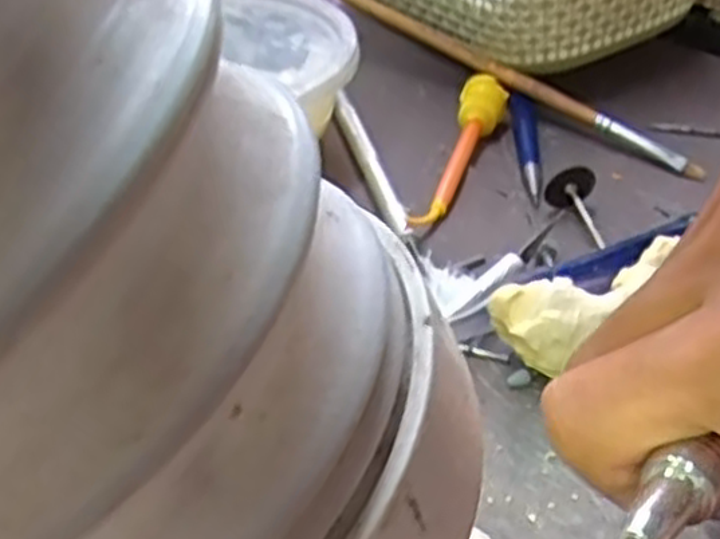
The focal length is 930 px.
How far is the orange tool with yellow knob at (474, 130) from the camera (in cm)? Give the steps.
Opposite edges: (488, 73), (422, 234)
Actual size ~ 6.1 cm
Apparent size = sqrt((488 - 422)**2 + (234 - 73)**2) = 174 px
Distance = focal length * actual size / apparent size = 930 * 6.1 / 174 = 32.6 cm
